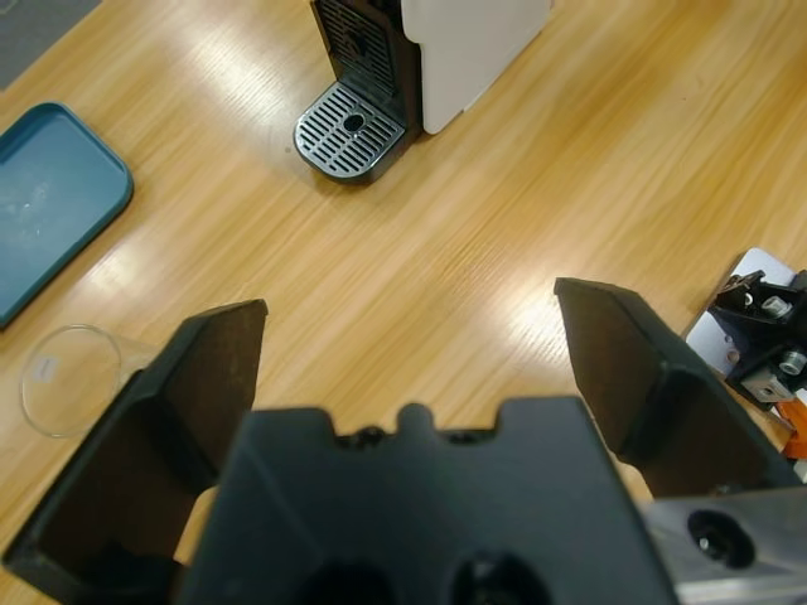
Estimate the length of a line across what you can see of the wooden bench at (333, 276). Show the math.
Real span ~ 57.9 cm
Opposite edges: (58, 276), (721, 276)
Span in pixels = 721 - 58 = 663 px
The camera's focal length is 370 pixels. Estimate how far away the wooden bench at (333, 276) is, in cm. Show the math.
Distance = focal length * real span / span in pixels = 370 * 57.9 / 663 = 32.3 cm
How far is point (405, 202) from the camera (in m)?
0.335
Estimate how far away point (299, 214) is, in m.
0.336
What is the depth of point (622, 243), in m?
0.318
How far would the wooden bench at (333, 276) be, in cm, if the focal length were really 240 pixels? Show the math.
Distance = focal length * real span / span in pixels = 240 * 57.9 / 663 = 21.0 cm
